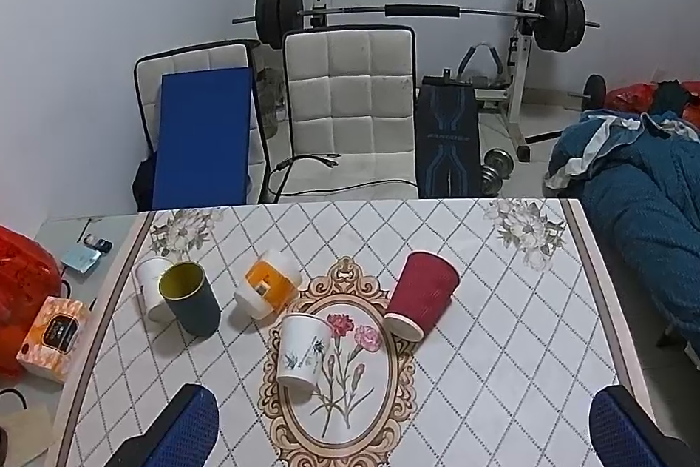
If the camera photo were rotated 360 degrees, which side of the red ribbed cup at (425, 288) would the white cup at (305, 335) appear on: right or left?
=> left
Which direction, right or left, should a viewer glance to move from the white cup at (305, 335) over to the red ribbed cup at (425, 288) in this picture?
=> right
